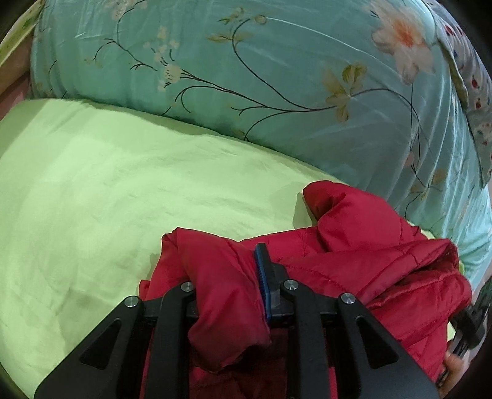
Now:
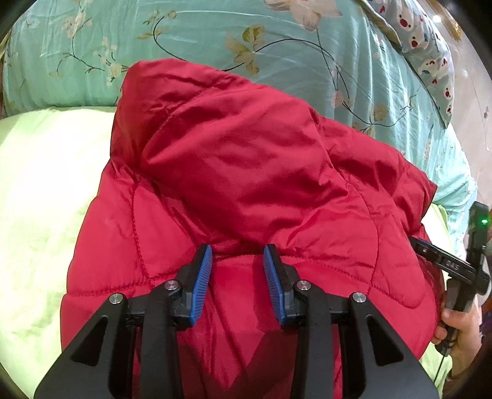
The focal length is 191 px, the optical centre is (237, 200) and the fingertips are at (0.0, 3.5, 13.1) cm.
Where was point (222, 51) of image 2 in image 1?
[316, 86]
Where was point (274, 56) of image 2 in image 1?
[367, 106]
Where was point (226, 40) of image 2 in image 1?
[323, 72]
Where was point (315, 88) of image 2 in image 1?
[393, 147]
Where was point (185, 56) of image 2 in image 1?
[269, 79]
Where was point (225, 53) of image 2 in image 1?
[318, 89]
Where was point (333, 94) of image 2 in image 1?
[406, 155]
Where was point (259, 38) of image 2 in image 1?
[358, 80]
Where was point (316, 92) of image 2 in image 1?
[392, 152]
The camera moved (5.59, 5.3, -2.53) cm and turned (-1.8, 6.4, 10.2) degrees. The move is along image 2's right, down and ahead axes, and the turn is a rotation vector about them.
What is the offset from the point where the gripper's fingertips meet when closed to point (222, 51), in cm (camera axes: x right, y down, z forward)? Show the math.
Same point in image 1: (316, 86)
Lens distortion: too large to triangulate
Estimated depth ~ 17.7 cm
Right of the camera ~ -1.7 cm
Down from the camera ~ -18.0 cm
From the fingertips = (right, down, depth) - fingertips = (-1.7, -18.0, 17.7) - (0.0, 3.5, 13.1) = (-1.7, -21.5, 4.6) cm
Is that point where the fingertips would close? no
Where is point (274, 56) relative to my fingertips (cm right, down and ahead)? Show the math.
Same point in image 1: (367, 106)
Lens distortion: too large to triangulate
Estimated depth ~ 18.6 cm
Right of the camera ~ 4.6 cm
Down from the camera ~ -18.1 cm
From the fingertips = (right, down, depth) - fingertips = (4.6, -18.1, 18.6) - (0.0, 3.5, 13.1) = (4.6, -21.6, 5.5) cm
Is that point where the fingertips would close? no
